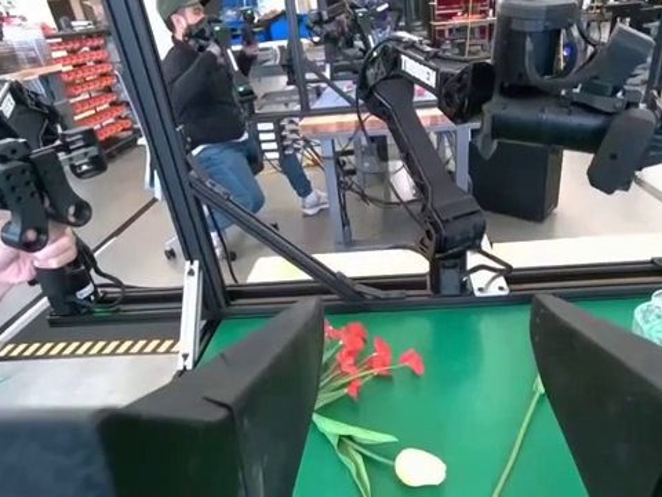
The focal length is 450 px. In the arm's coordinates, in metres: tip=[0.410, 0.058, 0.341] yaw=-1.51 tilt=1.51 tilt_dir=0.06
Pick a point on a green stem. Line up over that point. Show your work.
Green stem: pixel (360, 449)
Spot straight below the gripper: below the picture
Offset right in the picture: about -0.057 m
Offset up in the picture: about 0.243 m
Picture right, in the arm's axes = (cos(yaw), sin(yaw)) = (cos(-1.51), sin(-1.51)) = (0.061, -0.998)
Picture up, in the arm's axes = (-sin(yaw), cos(yaw)) = (0.998, 0.061)
Move = offset right * picture right + offset up * picture up = -0.057 * (0.061, -0.998) + 0.243 * (0.998, 0.061) = (0.239, 0.072) m
Goal = tip + move = (0.410, 0.058) + (0.239, 0.072) = (0.649, 0.130) m
Length of the move = sqrt(0.239^2 + 0.072^2) = 0.250 m
Lined up before the move (within 0.02 m)? 0.250 >= 0.02, so no
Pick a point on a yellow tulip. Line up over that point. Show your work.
Yellow tulip: pixel (418, 467)
Spot straight below the gripper: below the picture
Offset right in the picture: about 0.001 m
Offset up in the picture: about 0.208 m
Picture right, in the arm's axes = (cos(yaw), sin(yaw)) = (cos(-1.51), sin(-1.51)) = (0.061, -0.998)
Picture up, in the arm's axes = (-sin(yaw), cos(yaw)) = (0.998, 0.061)
Move = offset right * picture right + offset up * picture up = 0.001 * (0.061, -0.998) + 0.208 * (0.998, 0.061) = (0.208, 0.012) m
Goal = tip + move = (0.410, 0.058) + (0.208, 0.012) = (0.618, 0.070) m
Length of the move = sqrt(0.208^2 + 0.012^2) = 0.208 m
Lined up before the move (within 0.02 m)? 0.208 >= 0.02, so no
